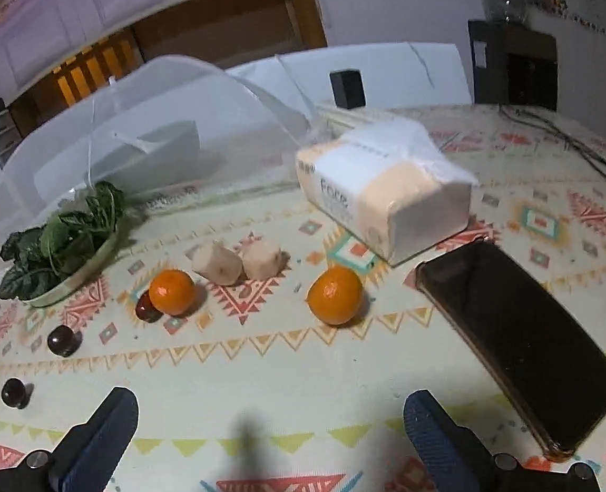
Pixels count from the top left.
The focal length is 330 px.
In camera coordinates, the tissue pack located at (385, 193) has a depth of 0.214 metres.
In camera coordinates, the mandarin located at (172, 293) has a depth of 0.223 metres.
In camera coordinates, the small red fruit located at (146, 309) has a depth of 0.232 metres.
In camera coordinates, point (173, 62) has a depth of 0.381 metres.
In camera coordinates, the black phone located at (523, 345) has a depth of 0.150 metres.
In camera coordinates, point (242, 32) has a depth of 1.183 metres.
